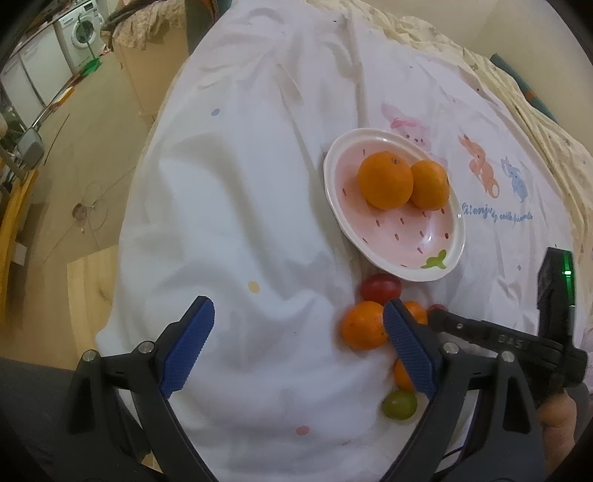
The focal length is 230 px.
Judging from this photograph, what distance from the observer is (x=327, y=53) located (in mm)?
331

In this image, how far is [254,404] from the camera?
0.14 metres

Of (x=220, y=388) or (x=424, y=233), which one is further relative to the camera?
(x=424, y=233)

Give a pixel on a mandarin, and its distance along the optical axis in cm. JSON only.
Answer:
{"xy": [363, 325], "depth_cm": 16.7}

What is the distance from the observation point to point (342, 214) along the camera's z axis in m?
0.21

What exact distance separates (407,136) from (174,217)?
1.069 feet

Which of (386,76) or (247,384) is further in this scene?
(386,76)

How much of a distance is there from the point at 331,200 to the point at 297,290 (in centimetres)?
8.5

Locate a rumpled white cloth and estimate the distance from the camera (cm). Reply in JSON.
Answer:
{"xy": [230, 223], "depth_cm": 18.3}

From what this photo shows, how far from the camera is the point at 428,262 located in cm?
22.2

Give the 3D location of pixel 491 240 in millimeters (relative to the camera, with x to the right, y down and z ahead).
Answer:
(290, 4, 252)

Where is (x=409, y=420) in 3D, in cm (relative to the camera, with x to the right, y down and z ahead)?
(11.0, 18.0, 15.2)

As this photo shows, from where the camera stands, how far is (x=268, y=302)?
0.17 metres

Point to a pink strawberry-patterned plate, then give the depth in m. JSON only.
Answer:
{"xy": [441, 237], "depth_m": 0.244}

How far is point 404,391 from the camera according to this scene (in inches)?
6.22

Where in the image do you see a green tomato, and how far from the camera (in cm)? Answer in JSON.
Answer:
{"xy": [399, 405], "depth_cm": 14.5}

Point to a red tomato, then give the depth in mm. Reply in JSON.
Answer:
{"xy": [382, 288], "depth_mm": 192}

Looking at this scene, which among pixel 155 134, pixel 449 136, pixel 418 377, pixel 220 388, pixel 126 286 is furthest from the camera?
pixel 449 136

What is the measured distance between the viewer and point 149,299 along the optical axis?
0.486 feet

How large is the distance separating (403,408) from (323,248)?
0.17 meters

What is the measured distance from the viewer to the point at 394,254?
224mm

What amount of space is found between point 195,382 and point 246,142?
0.701ft
